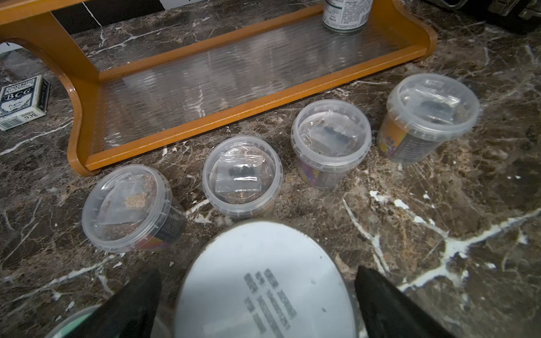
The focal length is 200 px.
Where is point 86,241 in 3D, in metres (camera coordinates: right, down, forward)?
(-0.202, 0.075, 0.213)

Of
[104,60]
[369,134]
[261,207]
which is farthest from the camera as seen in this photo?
[104,60]

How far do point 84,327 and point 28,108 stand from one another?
42.6 centimetres

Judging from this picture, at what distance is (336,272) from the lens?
102 millimetres

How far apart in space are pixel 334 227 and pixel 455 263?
4.02 inches

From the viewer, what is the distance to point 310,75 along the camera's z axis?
313mm

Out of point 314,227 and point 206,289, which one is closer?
point 206,289

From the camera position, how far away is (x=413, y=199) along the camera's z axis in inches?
8.57

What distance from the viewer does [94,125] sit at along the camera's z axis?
267mm

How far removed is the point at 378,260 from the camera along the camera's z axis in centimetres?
19.3

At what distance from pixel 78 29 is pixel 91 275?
1.848ft

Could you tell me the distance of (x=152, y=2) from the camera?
0.464 m

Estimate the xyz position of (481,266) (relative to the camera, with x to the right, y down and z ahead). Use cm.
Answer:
(18.0, 7.8, 18.8)

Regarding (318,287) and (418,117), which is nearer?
(318,287)

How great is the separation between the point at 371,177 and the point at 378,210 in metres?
0.035

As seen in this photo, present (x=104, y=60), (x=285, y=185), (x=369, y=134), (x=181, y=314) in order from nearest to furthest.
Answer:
(x=181, y=314)
(x=369, y=134)
(x=285, y=185)
(x=104, y=60)

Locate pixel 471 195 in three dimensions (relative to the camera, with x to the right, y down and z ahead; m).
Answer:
(0.201, 0.025, 0.217)

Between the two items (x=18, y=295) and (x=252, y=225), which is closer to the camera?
(x=252, y=225)

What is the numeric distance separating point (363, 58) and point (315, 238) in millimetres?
273

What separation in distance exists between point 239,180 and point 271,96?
0.463 feet

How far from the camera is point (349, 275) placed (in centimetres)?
18.9

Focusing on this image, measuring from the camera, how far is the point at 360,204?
0.218m

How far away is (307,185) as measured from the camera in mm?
231
